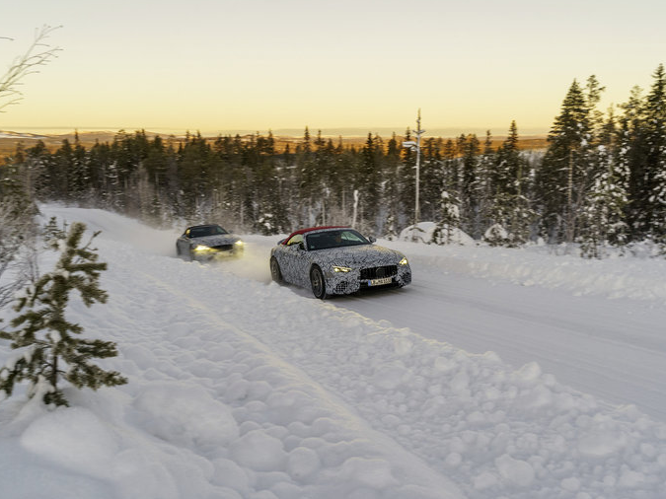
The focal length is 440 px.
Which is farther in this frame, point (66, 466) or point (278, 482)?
point (278, 482)

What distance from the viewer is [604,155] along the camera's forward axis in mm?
36719

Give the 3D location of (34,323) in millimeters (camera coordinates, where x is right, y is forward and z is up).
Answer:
(-1832, 2762, -457)

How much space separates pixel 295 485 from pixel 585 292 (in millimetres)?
8306

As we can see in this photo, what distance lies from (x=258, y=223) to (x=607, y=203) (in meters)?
49.4

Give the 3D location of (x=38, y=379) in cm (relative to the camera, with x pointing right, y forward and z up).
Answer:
(-190, 291, -84)

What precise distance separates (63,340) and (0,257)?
4302mm

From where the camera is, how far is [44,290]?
292 centimetres

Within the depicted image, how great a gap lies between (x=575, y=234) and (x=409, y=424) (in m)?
58.4

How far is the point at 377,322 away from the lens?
7.11 m

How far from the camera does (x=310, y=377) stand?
5018 millimetres

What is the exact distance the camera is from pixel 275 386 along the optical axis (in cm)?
435

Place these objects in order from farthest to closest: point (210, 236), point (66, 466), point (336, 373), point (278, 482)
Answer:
point (210, 236), point (336, 373), point (278, 482), point (66, 466)

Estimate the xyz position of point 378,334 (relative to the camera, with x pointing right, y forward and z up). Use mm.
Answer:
(649, 6287, -1215)

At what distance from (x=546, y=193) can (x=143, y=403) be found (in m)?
60.7

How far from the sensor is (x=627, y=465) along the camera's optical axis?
304 cm

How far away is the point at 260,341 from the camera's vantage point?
644 centimetres

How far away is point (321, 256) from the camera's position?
9.88m

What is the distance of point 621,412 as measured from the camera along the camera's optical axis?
3754 millimetres

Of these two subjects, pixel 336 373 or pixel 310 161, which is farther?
pixel 310 161

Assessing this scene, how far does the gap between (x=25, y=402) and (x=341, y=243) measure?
8.09 m

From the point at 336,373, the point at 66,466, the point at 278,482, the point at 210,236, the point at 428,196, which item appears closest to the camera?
the point at 66,466
